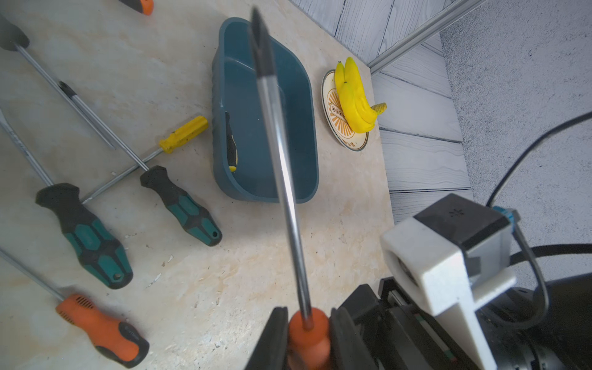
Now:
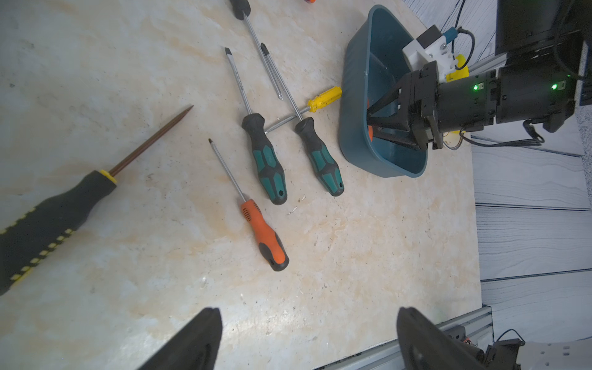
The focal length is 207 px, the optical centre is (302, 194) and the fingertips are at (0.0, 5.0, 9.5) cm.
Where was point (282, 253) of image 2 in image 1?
[134, 346]
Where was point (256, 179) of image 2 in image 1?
[80, 264]
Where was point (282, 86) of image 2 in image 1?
[108, 133]
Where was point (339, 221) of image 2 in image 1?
[228, 267]
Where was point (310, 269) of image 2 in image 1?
[193, 336]
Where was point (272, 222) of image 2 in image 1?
[122, 305]
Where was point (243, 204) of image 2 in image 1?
[59, 305]
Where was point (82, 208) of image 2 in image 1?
out of view
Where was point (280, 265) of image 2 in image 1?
[132, 360]
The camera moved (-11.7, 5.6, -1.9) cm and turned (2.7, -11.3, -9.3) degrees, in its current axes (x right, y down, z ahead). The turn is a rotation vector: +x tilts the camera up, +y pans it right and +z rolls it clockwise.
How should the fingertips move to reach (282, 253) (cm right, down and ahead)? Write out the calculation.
Match in image 1: (134, 346)
Lens distortion: small
Corrected for the turn = (134, 346) rotated by (-2.7, 11.3, 9.3) degrees = (170, 316)
Disparity in x = 170 − 282 = -112 px
Pixels from centre = 170 − 302 = -132 px
Depth = (focal length × move right − pixels from centre × move ahead) / disparity = (207 × (-11.7) − (-132) × (-1.9)) / (-112) = (-2421.9 − 250.8) / (-112) = -2672.7 / (-112) = 23.9 cm
Right of the camera ≈ -2.2 cm
Down from the camera ≈ 6.3 cm
Offset = (right, down, depth) − fingertips = (-2.2, 6.3, 23.9) − (0.0, 5.0, 9.5) = (-2.2, 1.3, 14.4) cm
Would the fingertips close on that exact spot? no
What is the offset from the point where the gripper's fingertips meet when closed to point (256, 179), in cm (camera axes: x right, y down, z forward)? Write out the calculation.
Match in image 1: (80, 264)
Lens distortion: small
Corrected for the turn = (80, 264) rotated by (-2.7, 11.3, 9.3) degrees = (144, 234)
Disparity in x = 144 − 256 = -112 px
Pixels from centre = 144 − 302 = -158 px
Depth = (focal length × move right − pixels from centre × move ahead) / disparity = (207 × (-11.7) − (-158) × (-1.9)) / (-112) = (-2421.9 − 300.2) / (-112) = -2722.1 / (-112) = 24.3 cm
Right of the camera = (x − centre x) × depth / focal length = (256 − 302) × 24.3 / 207 = -5.4 cm
Down from the camera = (y − centre y) × depth / focal length = (179 − 194) × 24.3 / 207 = -1.8 cm
Offset = (right, down, depth) − fingertips = (-5.4, -1.8, 24.3) − (0.0, 5.0, 9.5) = (-5.4, -6.8, 14.8) cm
Would the fingertips close on that exact spot? no
